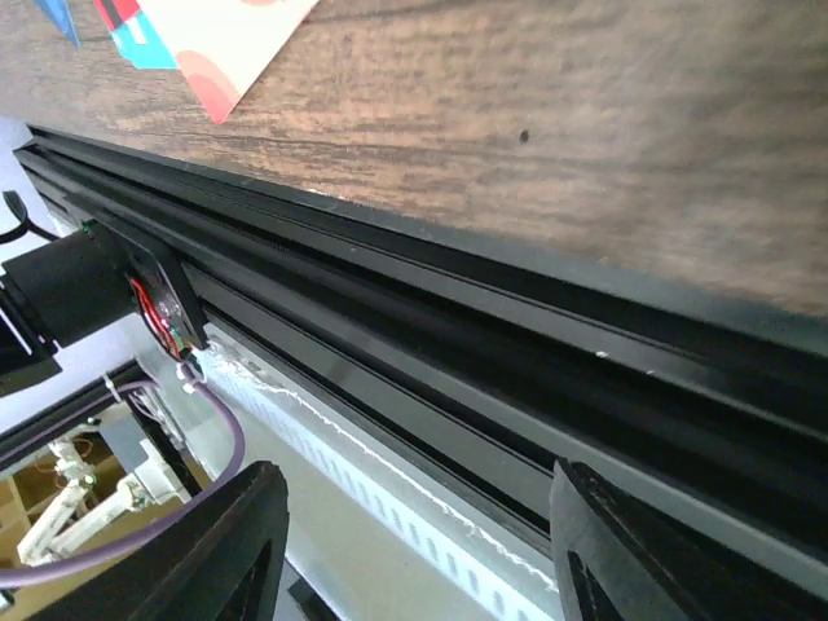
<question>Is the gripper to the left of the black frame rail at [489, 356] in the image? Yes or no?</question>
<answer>yes</answer>
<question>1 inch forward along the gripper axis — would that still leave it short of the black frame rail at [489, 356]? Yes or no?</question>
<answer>yes</answer>
